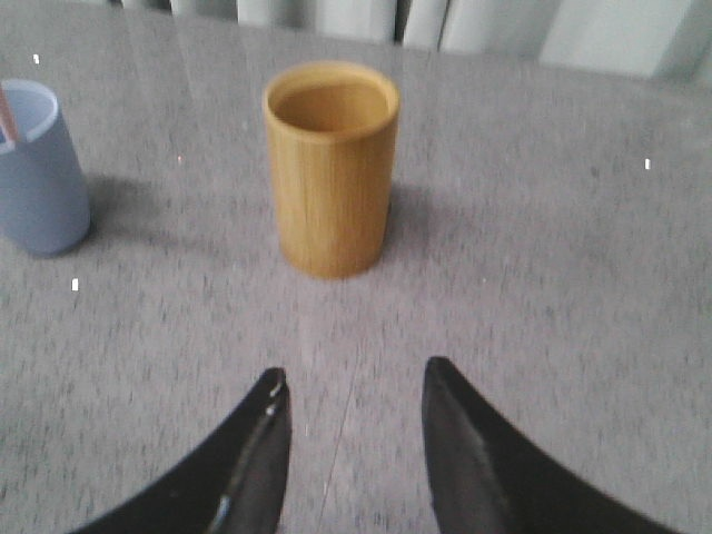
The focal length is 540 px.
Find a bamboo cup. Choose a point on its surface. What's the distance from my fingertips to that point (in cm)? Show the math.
Where the fingertips would meet: pixel (363, 403), depth ≈ 11.7 cm
Bamboo cup: pixel (330, 167), depth ≈ 29.8 cm
Ahead = object depth - fingertip depth = 29.8 - 11.7 = 18.1 cm
Right of the fingertips ≈ -1.7 cm
Down from the fingertips ≈ -8.0 cm
Distance = sqrt(ahead^2 + right^2 + down^2) = sqrt(18.1^2 + (-1.7)^2 + (-8.0)^2) = 19.9 cm
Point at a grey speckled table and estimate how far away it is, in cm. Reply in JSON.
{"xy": [556, 278], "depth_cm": 39.8}
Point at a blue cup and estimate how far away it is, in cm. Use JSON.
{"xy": [39, 167], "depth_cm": 33.6}
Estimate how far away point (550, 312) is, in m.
0.378
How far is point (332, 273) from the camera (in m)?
0.376
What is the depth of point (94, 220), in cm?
42.6
